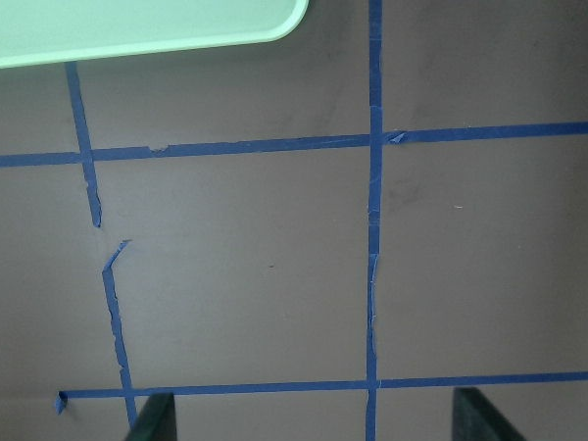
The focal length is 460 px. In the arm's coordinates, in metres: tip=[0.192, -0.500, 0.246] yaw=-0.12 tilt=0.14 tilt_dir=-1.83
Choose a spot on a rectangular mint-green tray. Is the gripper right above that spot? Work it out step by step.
Rectangular mint-green tray: pixel (6, 33)
Where the gripper would land: (298, 233)
Error right in the picture ≈ -0.226 m
Error up in the picture ≈ 0.169 m
Picture right, in the arm's axes = (cos(yaw), sin(yaw)) = (cos(-0.12), sin(-0.12)) = (0.993, -0.120)
Picture up, in the arm's axes = (-sin(yaw), cos(yaw)) = (0.120, 0.993)
Move = error right × picture right + error up × picture up = -0.226 × (0.993, -0.120) + 0.169 × (0.120, 0.993) = (-0.204, 0.195) m
Goal = tip + move = (0.192, -0.500) + (-0.204, 0.195) = (-0.012, -0.305) m
Distance to move = √((-0.204)² + 0.195²) = 0.282 m
Lined up (within 0.02 m)? 0.282 ≥ 0.02, so no
